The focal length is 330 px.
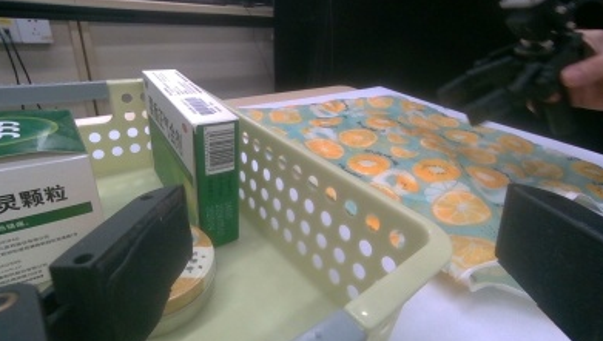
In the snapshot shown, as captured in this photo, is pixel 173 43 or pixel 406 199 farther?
pixel 173 43

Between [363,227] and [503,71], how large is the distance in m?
0.294

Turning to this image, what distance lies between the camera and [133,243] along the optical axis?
0.069 meters

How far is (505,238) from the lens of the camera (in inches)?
3.43

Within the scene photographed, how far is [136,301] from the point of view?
0.223 feet

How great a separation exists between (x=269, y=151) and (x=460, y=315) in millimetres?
159

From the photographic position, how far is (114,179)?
0.302 meters

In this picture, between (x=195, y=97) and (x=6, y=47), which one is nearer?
(x=195, y=97)

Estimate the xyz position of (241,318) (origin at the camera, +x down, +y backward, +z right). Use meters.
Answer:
(0.082, -0.185, -0.033)

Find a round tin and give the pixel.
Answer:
(185, 272)

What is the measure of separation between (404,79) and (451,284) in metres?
0.935

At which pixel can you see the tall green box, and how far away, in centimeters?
(195, 153), 19.6 centimeters

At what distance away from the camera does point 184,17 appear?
111.6cm

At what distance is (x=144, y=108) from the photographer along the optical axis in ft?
1.006

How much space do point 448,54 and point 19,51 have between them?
1382mm

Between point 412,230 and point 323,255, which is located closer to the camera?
point 412,230

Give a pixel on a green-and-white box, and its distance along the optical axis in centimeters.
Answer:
(30,195), 16.9 centimeters

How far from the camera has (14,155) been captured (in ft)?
0.542

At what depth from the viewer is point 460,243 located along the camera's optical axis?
25.9 cm

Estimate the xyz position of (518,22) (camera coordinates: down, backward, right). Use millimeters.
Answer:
(-144, -318, 211)
